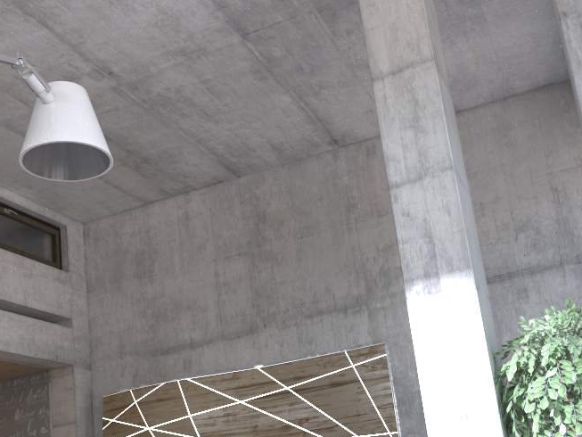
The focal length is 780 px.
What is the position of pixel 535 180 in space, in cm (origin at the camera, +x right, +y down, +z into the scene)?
(245, -37, 789)

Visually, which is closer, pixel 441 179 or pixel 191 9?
pixel 441 179

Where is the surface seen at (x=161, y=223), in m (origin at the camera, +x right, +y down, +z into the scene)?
(-1.56, 0.07, 9.56)

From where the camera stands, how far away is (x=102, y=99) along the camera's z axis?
743 cm

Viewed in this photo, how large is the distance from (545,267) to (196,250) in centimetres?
396

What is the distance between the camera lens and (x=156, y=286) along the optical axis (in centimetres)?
932

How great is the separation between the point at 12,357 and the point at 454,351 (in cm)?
574

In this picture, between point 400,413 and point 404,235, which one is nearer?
point 404,235

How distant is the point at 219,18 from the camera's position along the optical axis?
6.52 m

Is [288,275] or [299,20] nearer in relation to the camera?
[299,20]

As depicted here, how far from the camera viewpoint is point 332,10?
21.6ft

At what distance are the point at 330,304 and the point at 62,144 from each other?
499 centimetres

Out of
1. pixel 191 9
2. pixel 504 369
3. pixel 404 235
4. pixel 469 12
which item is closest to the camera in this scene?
pixel 504 369

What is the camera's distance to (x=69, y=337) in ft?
30.0

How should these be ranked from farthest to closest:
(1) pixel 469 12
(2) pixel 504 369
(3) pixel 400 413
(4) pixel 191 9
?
(3) pixel 400 413 > (1) pixel 469 12 > (4) pixel 191 9 > (2) pixel 504 369

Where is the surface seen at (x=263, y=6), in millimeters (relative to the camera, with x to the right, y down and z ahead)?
(-215, -1652, 6448)

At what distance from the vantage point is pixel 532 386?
3.93 meters

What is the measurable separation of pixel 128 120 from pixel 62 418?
3.59 metres

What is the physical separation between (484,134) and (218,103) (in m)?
2.76

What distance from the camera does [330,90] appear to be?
774 centimetres

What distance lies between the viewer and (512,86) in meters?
8.07

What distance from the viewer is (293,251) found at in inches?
344

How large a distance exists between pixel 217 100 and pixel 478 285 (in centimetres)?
397
